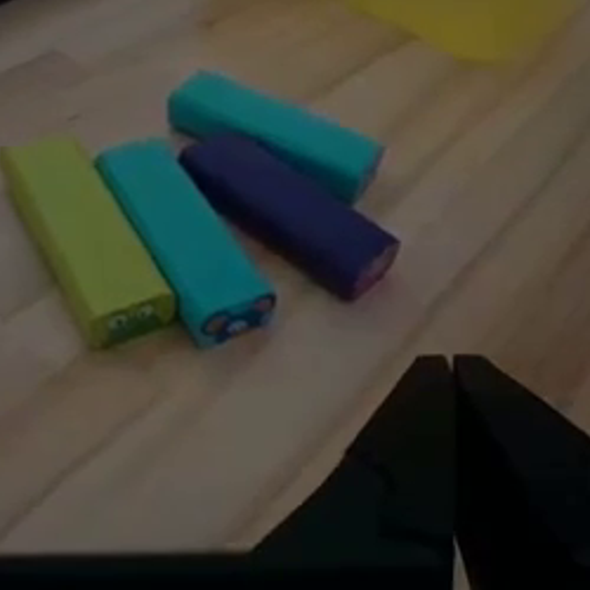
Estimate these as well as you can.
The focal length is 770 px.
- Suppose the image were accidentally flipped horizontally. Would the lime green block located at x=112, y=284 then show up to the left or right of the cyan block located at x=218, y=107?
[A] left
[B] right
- [B] right
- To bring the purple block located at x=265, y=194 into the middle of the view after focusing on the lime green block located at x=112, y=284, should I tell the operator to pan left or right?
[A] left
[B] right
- [B] right
